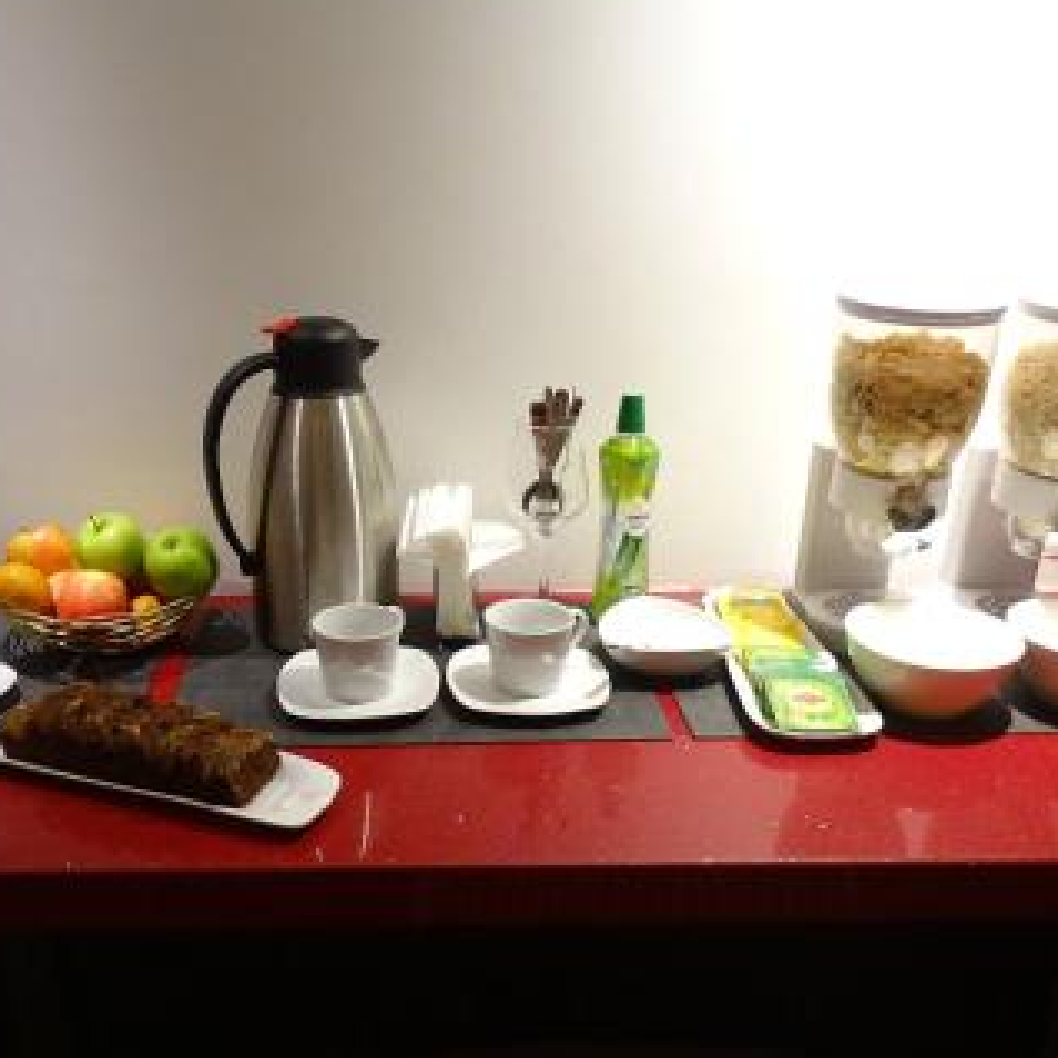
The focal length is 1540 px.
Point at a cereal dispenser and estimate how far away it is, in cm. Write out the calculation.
Location: (889, 437)
Edges: (823, 637), (939, 294)
Size in pixels = √((939 − 823)² + (637 − 294)²) = 362 px
Real size ≈ 32.2 cm
Depth = focal length × real size / size in pixels = 1540 × 32.2 / 362 = 137.0 cm
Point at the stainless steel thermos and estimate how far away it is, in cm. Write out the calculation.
Location: (311, 480)
Edges: (304, 317), (307, 643)
Size in pixels = √((307 − 304)² + (643 − 317)²) = 326 px
Real size ≈ 30.0 cm
Depth = focal length × real size / size in pixels = 1540 × 30.0 / 326 = 141.7 cm
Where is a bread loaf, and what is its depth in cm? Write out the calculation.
Location: (141, 743)
Edges: (4, 716), (277, 770)
Size in pixels = √((277 − 4)² + (770 − 716)²) = 278 px
Real size ≈ 22.3 cm
Depth = focal length × real size / size in pixels = 1540 × 22.3 / 278 = 123.5 cm
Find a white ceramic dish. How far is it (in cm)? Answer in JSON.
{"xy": [261, 810], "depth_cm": 119.8}
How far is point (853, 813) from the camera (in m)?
1.21
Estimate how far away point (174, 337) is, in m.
1.52
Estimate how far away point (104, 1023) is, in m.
1.64
